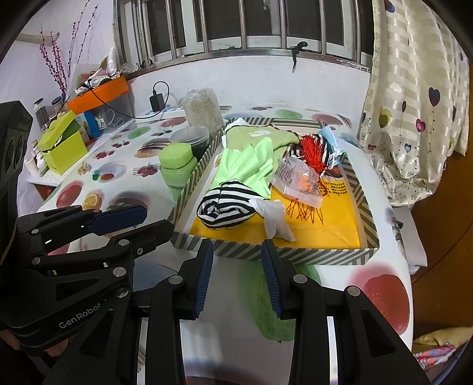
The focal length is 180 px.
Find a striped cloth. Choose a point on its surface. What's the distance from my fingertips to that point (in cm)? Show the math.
Where the fingertips would meet: at (236, 249), depth ≈ 12.9 cm
Striped cloth: at (224, 207), depth ≈ 19.2 cm
Forward = object depth − fingertip depth = 19.2 − 12.9 = 6.3 cm
Right of the fingertips ≈ -1.3 cm
Down from the fingertips ≈ -2.7 cm
Straight-line distance = √(forward² + right² + down²) = √(6.3² + (-1.3)² + (-2.7)²) = 7.0 cm
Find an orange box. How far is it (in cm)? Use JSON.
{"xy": [115, 87], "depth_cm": 50.2}
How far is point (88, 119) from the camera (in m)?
0.516
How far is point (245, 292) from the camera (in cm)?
15.9
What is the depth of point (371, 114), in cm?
48.5
